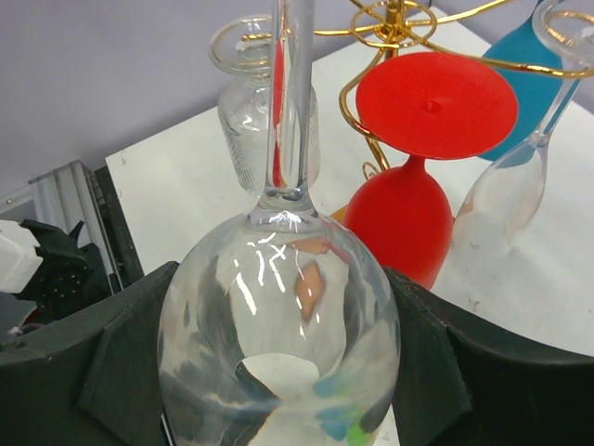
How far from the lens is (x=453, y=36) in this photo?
2.468ft

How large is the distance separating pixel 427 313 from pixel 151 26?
0.634 m

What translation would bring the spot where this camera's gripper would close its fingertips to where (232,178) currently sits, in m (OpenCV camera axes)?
(-0.095, -0.087, 0.486)

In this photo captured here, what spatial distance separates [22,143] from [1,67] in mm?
128

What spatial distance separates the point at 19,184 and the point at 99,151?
141 millimetres

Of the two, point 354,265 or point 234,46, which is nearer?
point 354,265

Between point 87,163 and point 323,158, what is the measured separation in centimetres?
42.0

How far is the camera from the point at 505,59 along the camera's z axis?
1.074ft

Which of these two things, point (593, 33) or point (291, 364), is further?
point (593, 33)

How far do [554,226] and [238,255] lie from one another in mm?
554

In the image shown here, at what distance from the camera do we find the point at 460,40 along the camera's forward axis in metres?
0.743

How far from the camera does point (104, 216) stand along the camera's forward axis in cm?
64.0

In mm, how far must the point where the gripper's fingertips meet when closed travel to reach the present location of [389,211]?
129

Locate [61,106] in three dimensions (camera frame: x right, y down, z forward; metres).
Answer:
(-0.364, -0.180, 0.609)

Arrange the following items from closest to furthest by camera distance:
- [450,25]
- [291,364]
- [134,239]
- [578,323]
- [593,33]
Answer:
[291,364]
[593,33]
[578,323]
[134,239]
[450,25]

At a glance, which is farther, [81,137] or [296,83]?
[81,137]

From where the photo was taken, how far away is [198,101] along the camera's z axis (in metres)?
0.723

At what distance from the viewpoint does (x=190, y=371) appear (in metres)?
0.094

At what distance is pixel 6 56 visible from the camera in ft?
1.720

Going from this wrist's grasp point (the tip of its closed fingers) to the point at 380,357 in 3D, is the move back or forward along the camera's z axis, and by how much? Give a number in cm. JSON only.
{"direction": "back", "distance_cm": 4.9}

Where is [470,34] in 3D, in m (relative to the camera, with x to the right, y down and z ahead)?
(0.321, -0.348, 0.748)

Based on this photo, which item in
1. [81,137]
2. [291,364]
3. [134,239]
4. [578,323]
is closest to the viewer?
[291,364]

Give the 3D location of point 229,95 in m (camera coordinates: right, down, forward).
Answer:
(-0.044, -0.084, 0.263)

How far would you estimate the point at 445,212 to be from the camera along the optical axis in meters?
0.260

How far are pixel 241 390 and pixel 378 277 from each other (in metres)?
0.045

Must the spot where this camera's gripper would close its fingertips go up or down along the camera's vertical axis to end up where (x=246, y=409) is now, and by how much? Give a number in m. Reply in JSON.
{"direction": "down", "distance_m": 0.024}

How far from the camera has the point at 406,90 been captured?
20.4cm
